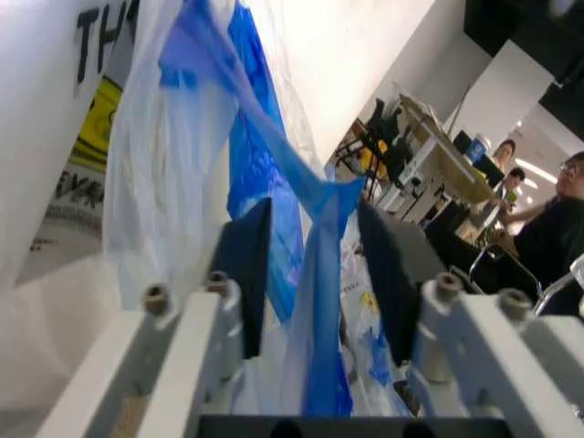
nearer item, the spot at column 65, row 86 vs the spot at column 471, row 171	the spot at column 65, row 86
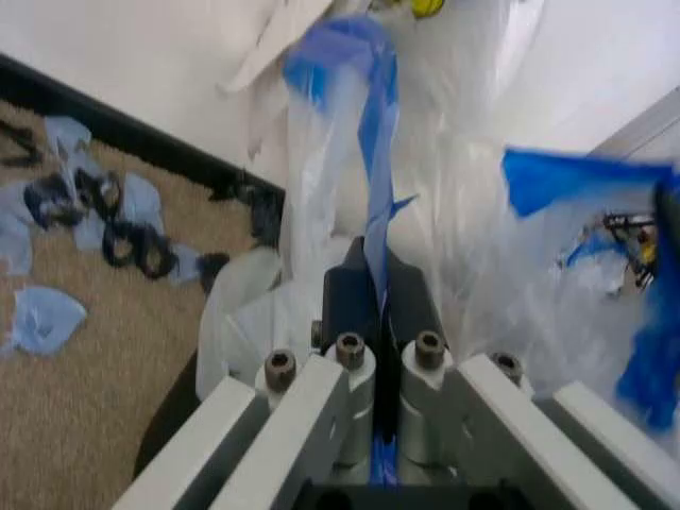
nearer item, the spot at column 87, row 270 vs the spot at column 490, row 444	the spot at column 490, row 444
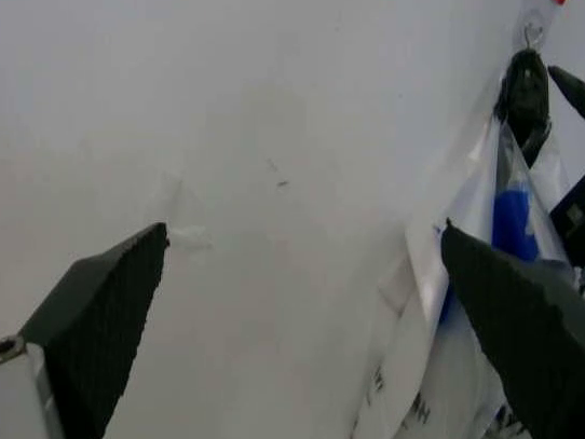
nearer item, the spot at column 547, row 292 vs the spot at column 218, row 179	the spot at column 547, row 292
